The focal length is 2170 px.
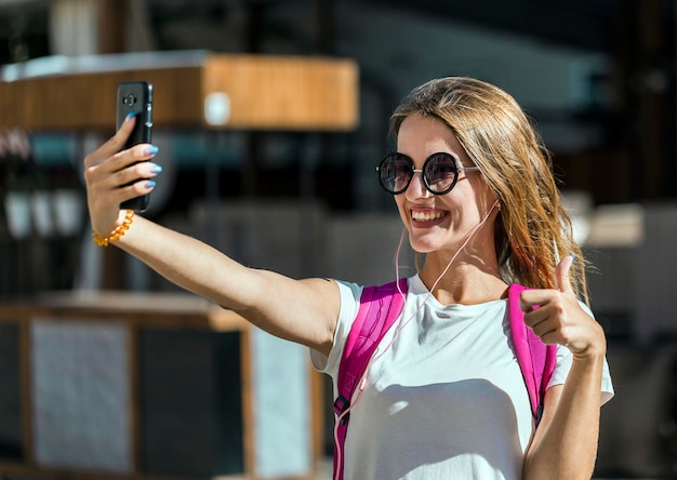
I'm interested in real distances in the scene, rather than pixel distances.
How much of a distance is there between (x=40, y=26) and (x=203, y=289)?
603 inches

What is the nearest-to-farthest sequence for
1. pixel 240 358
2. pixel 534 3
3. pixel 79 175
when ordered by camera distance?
pixel 240 358
pixel 79 175
pixel 534 3

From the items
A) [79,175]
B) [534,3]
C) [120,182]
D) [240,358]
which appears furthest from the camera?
[534,3]

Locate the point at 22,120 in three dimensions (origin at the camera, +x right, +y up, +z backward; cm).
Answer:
(-190, 72, -1299)

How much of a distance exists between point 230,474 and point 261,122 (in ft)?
6.81

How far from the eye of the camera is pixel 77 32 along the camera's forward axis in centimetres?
1590

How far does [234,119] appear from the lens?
38.9ft

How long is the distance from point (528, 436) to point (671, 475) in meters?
8.38

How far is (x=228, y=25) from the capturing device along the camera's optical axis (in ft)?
87.7

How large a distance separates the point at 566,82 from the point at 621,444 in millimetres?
20215

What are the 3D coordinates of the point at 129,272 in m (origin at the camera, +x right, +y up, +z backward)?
(-1.47, -0.23, -15.22)

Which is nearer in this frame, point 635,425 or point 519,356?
point 519,356

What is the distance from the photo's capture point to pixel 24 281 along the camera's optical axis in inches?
629

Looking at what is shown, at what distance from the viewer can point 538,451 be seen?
3401 millimetres

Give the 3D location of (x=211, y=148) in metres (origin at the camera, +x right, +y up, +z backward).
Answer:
(-0.74, 0.53, -12.57)

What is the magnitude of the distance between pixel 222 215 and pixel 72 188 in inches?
222

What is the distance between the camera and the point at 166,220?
22.7 m

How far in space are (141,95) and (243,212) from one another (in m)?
18.0

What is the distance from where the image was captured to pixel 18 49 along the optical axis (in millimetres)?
20174

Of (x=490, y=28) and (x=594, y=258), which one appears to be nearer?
(x=594, y=258)

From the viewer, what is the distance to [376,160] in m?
27.8

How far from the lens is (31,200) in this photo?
49.2ft

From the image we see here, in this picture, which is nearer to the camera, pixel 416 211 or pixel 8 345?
pixel 416 211
